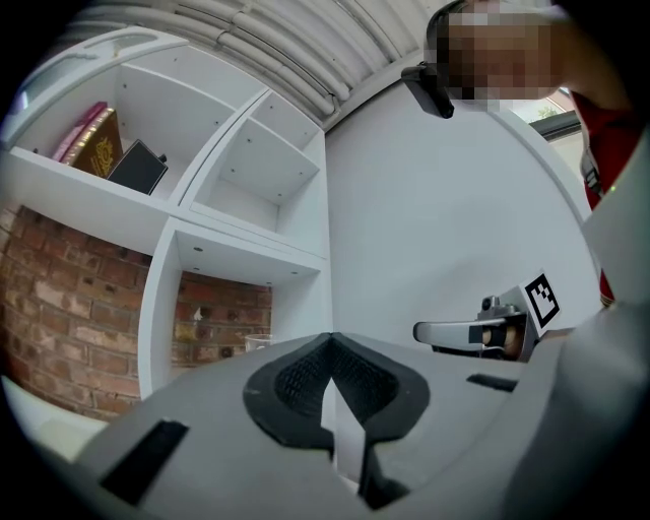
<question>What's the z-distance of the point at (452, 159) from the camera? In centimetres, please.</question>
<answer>~48.7 cm</answer>
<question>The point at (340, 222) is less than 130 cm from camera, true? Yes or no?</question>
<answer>Yes</answer>
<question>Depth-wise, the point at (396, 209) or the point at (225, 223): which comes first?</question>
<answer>The point at (225, 223)</answer>
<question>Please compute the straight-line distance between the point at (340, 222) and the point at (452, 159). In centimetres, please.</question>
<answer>~63.0 cm</answer>
